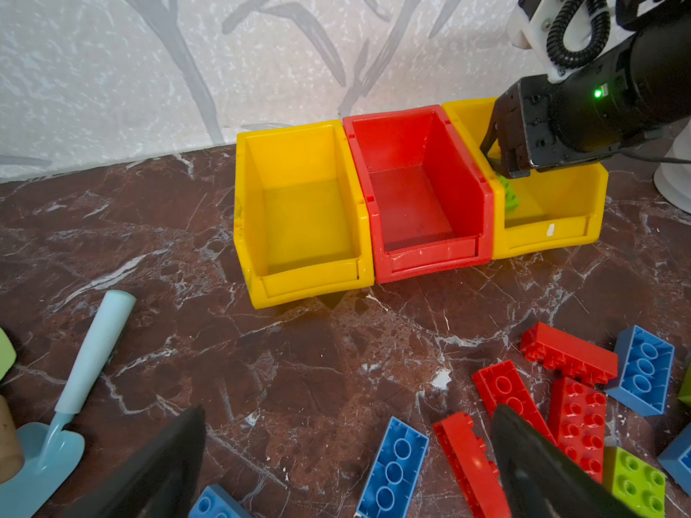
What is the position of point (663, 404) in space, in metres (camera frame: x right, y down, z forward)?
(0.255, 0.109, 0.232)

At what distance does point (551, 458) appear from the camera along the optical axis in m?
0.069

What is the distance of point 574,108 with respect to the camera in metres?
0.204

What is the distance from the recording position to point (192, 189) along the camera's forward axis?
0.393 metres

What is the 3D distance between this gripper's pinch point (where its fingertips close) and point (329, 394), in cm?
18.0

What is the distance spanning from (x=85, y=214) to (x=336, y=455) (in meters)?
0.410

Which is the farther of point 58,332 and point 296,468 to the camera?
point 58,332

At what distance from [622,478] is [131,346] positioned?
0.429 m

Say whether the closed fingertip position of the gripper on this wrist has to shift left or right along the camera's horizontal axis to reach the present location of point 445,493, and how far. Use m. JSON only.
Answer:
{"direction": "right", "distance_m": 0.078}

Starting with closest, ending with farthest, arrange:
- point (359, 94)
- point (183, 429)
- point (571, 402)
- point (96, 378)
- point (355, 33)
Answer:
point (183, 429), point (571, 402), point (96, 378), point (355, 33), point (359, 94)

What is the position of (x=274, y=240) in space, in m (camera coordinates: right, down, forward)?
(-0.084, -0.021, 0.346)

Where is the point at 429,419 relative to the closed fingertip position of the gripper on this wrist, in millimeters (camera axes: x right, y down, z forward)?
(72, 80, 156)

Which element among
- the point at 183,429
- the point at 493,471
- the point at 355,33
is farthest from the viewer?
the point at 355,33

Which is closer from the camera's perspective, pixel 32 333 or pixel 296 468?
pixel 296 468

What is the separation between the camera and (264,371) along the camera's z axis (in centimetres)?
27.4

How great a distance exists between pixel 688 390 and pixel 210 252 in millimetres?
479

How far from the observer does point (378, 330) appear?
291mm

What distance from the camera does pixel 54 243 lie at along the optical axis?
353mm

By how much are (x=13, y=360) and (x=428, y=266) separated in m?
0.403

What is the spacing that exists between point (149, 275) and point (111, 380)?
0.105 metres

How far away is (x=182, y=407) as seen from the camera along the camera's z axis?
26.0 centimetres

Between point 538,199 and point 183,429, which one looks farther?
point 538,199

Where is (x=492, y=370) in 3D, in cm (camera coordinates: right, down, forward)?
(12.9, 9.1, 25.4)

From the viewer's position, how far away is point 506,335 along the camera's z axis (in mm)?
286

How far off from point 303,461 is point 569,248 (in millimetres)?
351

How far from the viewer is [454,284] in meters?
0.315

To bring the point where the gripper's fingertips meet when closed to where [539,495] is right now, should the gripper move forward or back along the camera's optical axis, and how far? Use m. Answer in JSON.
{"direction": "back", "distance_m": 0.023}
